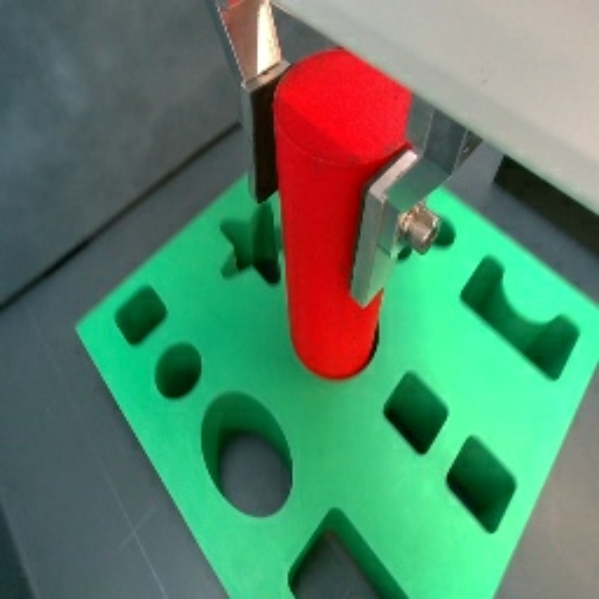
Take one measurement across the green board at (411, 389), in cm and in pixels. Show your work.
Actual size ≈ 25.9 cm
Edges: (111, 389), (583, 389)
Apparent size = 583 − 111 = 472 px
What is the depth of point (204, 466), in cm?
18.4
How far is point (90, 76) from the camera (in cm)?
30.0
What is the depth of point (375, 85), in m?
0.135
